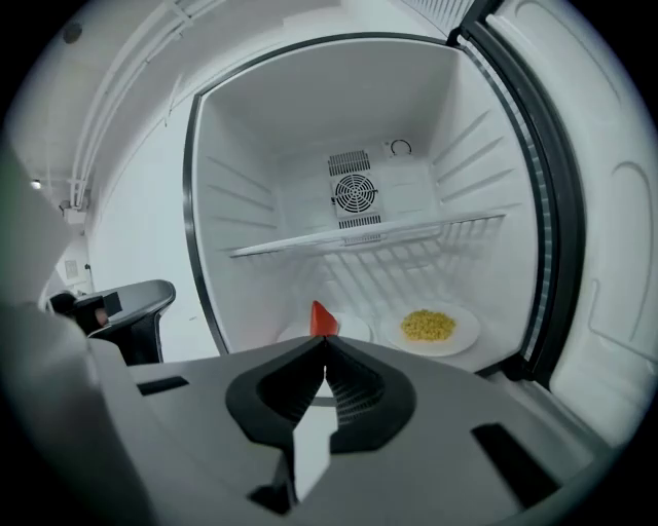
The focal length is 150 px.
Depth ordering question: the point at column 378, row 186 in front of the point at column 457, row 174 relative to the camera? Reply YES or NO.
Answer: NO
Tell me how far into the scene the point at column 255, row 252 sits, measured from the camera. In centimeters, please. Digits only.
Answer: 18.3
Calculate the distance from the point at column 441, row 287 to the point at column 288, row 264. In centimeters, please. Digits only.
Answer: 35.3
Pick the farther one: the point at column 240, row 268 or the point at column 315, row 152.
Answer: point at column 315, row 152
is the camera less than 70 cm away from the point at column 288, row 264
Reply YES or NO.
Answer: YES
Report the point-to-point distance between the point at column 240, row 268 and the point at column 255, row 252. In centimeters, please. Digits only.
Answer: 3.9
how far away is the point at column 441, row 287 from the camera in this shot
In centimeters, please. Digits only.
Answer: 30.4
